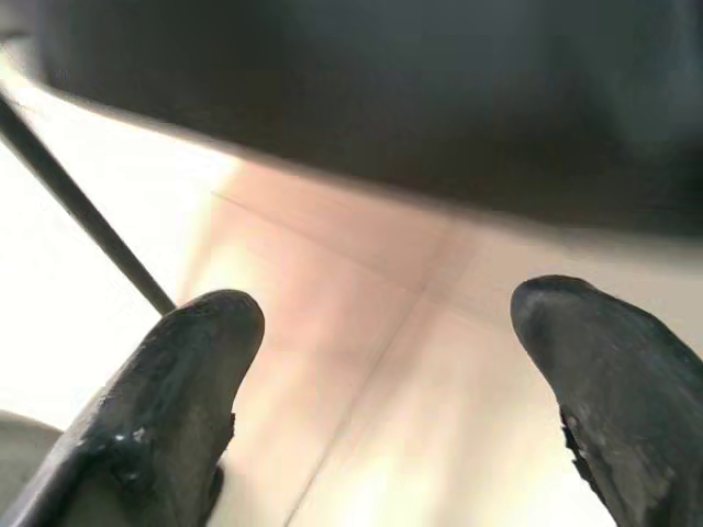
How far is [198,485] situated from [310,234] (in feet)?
2.699

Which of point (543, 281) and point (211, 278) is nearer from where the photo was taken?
point (543, 281)

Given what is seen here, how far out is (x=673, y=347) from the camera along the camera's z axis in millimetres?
67

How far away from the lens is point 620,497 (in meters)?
0.068

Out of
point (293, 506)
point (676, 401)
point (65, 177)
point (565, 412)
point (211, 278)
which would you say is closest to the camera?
point (676, 401)

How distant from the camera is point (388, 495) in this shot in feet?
1.941

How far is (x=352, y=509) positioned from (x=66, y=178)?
516mm

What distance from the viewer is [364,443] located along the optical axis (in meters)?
0.633

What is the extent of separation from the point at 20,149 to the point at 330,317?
20.51 inches

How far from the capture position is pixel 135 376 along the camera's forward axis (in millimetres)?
64

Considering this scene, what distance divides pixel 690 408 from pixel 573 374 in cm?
2.0

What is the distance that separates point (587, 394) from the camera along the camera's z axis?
2.96 inches

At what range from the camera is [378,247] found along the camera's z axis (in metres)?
0.855

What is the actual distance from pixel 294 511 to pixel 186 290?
41.1cm

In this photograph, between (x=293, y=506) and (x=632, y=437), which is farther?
(x=293, y=506)

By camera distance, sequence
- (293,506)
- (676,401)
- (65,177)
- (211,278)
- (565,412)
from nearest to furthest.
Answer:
(676,401), (565,412), (65,177), (293,506), (211,278)

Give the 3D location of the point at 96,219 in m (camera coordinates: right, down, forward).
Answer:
(-0.271, -0.041, 0.473)

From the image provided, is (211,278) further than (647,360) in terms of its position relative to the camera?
Yes

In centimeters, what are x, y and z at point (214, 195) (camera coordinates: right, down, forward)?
(-28.4, -12.9, 93.1)

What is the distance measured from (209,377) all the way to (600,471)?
65mm

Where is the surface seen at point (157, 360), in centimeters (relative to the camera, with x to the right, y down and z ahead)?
(-2.9, 1.5, 6.6)

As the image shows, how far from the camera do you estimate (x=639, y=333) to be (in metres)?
0.071

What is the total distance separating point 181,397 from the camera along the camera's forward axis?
63mm
